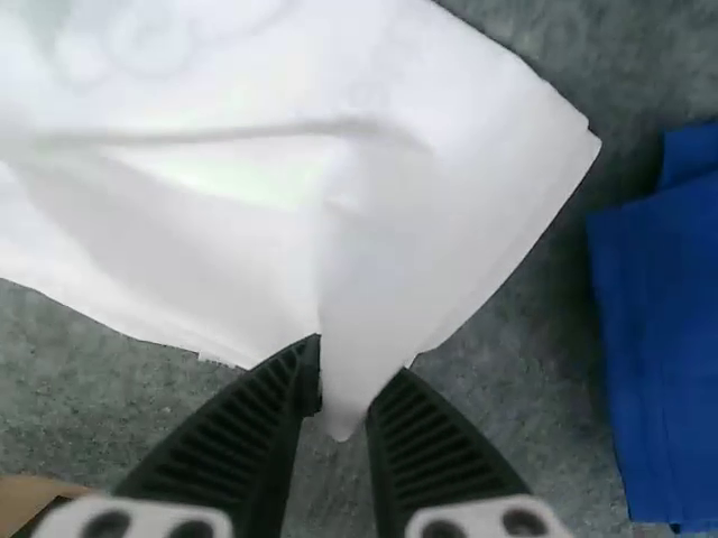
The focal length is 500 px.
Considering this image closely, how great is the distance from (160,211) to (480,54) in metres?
0.11

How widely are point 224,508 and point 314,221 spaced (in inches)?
3.67

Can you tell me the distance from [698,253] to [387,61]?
112mm

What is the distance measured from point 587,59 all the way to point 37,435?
9.22 inches

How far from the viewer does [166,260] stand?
159 mm

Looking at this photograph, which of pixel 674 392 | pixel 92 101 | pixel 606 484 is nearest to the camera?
pixel 92 101

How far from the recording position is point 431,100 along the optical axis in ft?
0.50

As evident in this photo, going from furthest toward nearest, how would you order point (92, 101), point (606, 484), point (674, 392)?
point (606, 484)
point (674, 392)
point (92, 101)

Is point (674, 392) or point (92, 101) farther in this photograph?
point (674, 392)

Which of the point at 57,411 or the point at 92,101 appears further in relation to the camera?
the point at 57,411

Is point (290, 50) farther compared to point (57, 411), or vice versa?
point (57, 411)

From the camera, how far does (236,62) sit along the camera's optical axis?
0.15 meters

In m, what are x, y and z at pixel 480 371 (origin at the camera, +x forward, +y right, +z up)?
(0.194, 0.043, -0.039)

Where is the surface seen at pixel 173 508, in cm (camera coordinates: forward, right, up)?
(7.4, -2.9, -3.5)

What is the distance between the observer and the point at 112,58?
0.480 ft

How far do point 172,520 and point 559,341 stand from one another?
0.521 feet

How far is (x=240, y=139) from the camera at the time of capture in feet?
0.50

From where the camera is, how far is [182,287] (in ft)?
0.53

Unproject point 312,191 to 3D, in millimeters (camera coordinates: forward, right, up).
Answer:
(155, -18, 24)

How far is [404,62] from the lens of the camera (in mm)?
149

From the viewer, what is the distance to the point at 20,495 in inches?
7.62

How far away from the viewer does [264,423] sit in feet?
0.32
